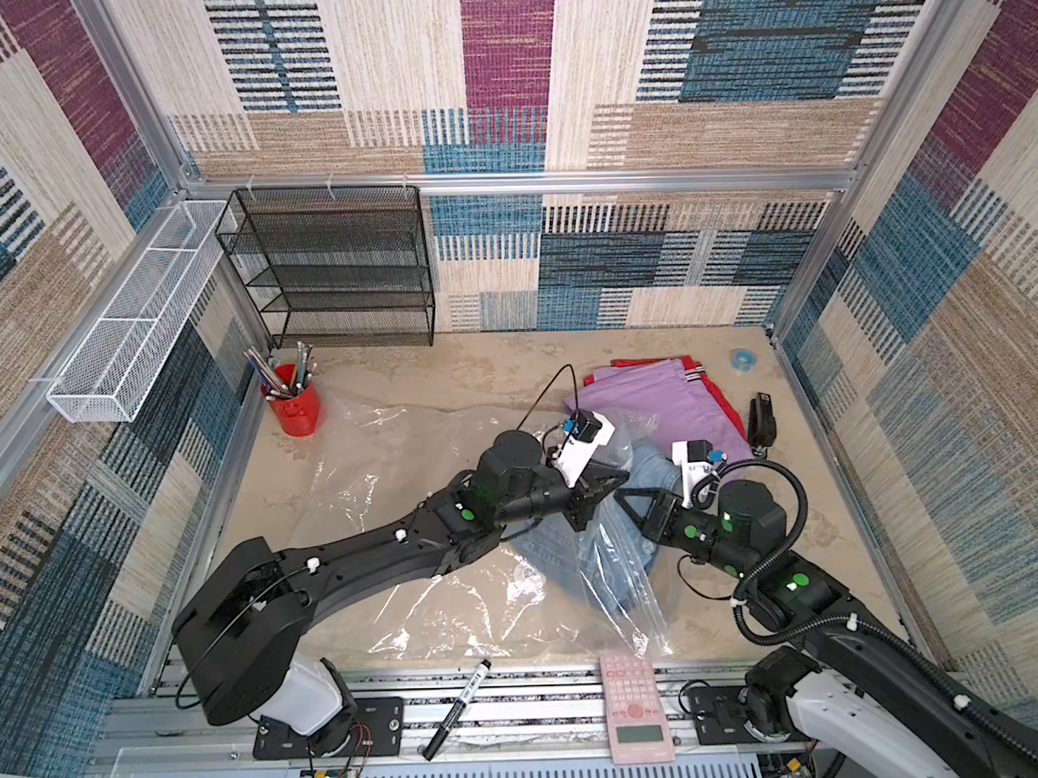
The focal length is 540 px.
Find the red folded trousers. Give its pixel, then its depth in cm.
(690, 366), 110.5 cm
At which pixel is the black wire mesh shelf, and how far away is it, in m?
(331, 265), 1.118 m
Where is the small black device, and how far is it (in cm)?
(760, 434), 100.1 cm
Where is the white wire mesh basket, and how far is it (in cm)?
(114, 367), 72.5 cm
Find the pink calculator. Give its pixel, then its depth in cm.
(639, 726), 74.1 cm
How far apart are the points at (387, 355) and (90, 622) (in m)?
0.68
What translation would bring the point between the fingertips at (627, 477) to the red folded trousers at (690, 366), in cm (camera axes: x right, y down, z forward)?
21.8, -16.6, 37.6
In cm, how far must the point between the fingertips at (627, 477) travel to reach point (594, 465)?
6.3
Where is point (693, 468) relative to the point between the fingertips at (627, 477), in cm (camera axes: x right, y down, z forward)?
8.5, -1.4, -1.1
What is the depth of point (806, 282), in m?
1.15
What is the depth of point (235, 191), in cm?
93.2
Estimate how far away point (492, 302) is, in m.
1.20
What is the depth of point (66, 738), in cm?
69.2
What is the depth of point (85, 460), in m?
0.73
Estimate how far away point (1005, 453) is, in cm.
70.7
